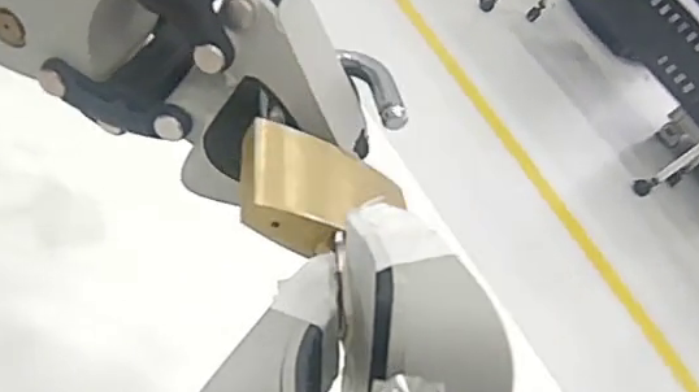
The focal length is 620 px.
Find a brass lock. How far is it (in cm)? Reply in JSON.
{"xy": [304, 199], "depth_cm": 15.1}
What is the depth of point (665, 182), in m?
2.700
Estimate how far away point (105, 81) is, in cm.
16.7
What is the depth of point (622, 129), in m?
2.863
